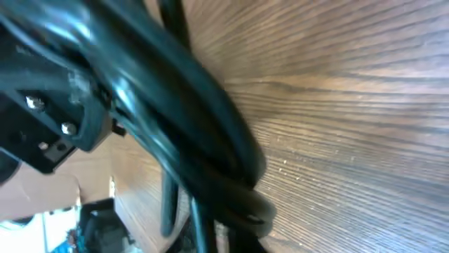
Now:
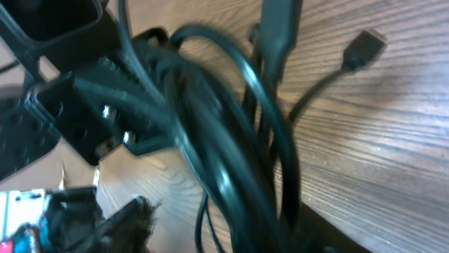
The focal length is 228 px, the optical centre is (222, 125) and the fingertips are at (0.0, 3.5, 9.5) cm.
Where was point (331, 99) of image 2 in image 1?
[351, 76]
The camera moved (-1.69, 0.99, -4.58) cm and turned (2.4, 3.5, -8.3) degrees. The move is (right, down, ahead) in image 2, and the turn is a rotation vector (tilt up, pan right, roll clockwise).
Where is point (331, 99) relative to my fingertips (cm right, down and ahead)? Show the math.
Match in image 1: (351, 76)
Lens distortion: small
With the camera's turn undone = (351, 76) rotated by (-2.4, -3.5, 8.3) degrees = (337, 105)
Shift in x = 337 - 331 = 6 px, too small to triangulate
Depth by eye ≈ 22.6 cm
Right of the camera = (x - centre x) · depth / focal length = (331 - 222) · 22.6 / 228 = 10.8 cm
Down from the camera = (y - centre y) · depth / focal length = (99 - 125) · 22.6 / 228 = -2.6 cm
From the fingertips = (right, down, depth) - fingertips = (10.8, -2.6, 22.6) - (0.0, 3.5, 9.5) = (10.8, -6.1, 13.1) cm
Would closing now pinch that exact spot? no
